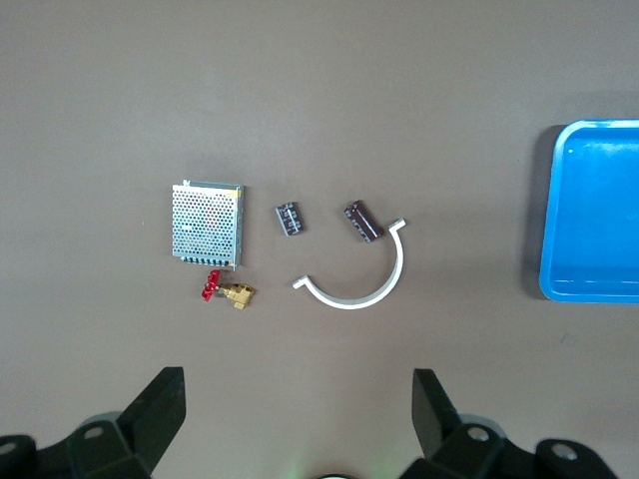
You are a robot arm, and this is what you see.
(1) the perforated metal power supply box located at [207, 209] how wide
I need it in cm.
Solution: About 10.5 centimeters, judging by the image.
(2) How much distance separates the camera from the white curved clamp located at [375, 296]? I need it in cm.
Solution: The camera is 60.5 centimeters from the white curved clamp located at [375, 296].
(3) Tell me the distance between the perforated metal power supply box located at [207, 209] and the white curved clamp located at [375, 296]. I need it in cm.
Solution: approx 29.1 centimeters
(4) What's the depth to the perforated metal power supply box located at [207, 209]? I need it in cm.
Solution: It's about 57.9 centimeters away.
